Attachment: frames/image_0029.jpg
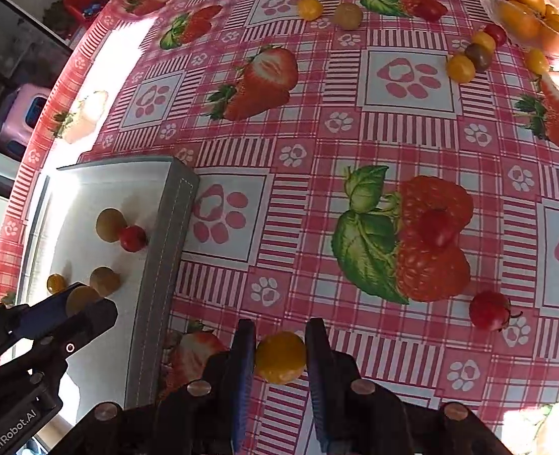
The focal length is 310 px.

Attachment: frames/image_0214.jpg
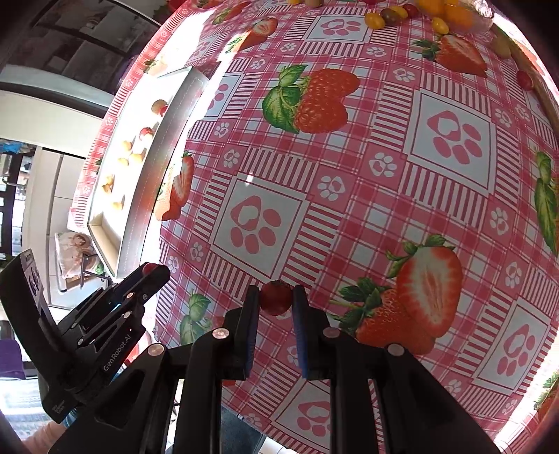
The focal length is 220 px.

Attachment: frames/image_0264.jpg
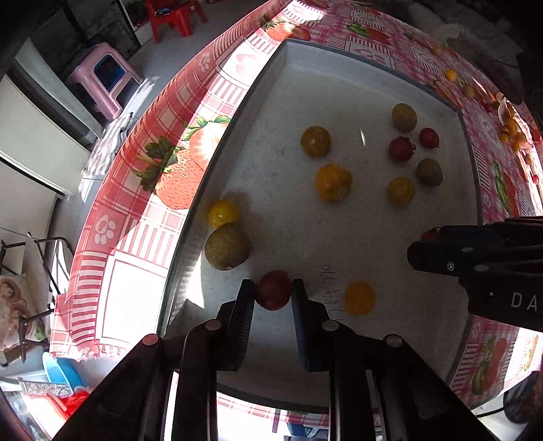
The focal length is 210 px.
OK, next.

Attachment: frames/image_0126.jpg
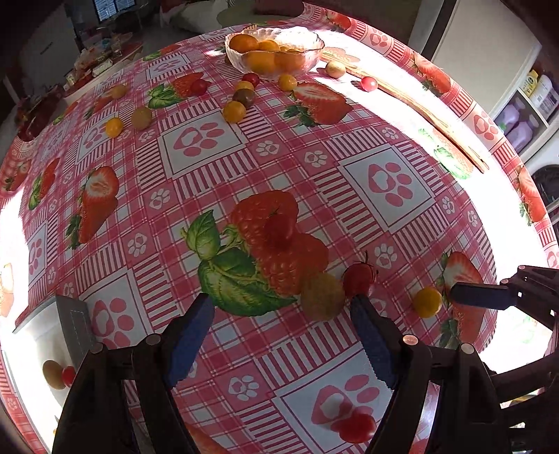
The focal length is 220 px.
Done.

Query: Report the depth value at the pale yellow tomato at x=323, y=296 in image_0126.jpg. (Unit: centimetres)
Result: 11.3
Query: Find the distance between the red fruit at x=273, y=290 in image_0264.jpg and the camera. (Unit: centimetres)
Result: 11.4
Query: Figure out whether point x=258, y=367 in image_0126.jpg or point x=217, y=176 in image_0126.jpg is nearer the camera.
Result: point x=258, y=367 in image_0126.jpg
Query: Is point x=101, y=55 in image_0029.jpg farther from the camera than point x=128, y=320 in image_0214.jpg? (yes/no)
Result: yes
